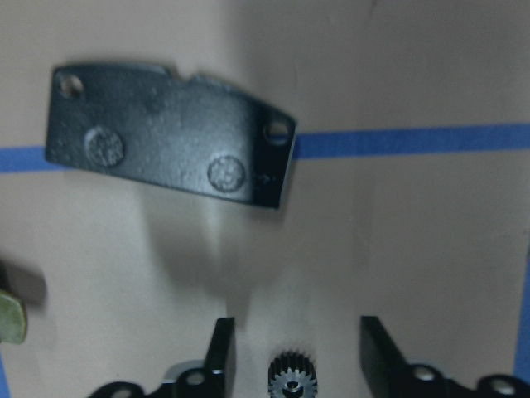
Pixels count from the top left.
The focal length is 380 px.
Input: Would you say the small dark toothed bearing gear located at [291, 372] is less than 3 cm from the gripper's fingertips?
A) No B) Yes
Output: B
